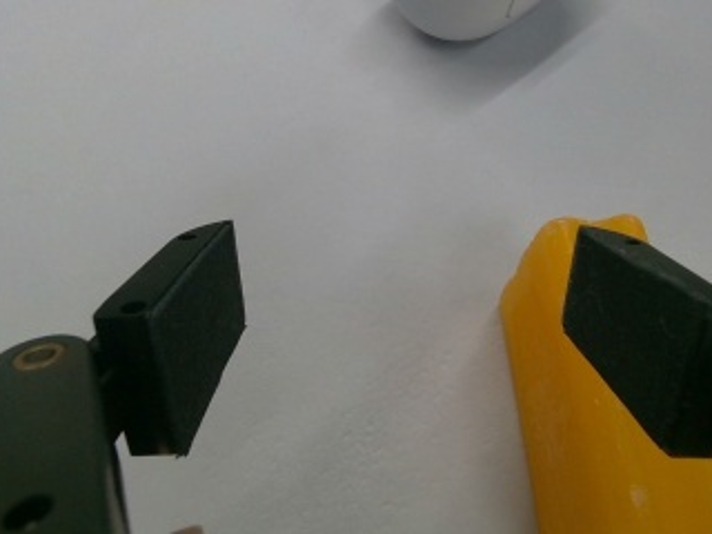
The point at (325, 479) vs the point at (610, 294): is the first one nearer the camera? Nope.
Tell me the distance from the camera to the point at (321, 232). Approximately 218 millimeters.
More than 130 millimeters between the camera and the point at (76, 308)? Yep.
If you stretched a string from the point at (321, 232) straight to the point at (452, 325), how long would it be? Approximately 71 millimeters.
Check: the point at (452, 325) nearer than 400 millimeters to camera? Yep.
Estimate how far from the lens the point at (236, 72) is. Approximately 262 millimeters.
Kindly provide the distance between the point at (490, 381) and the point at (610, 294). Approximately 104 millimeters.
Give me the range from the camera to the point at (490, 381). Approximately 187 millimeters.
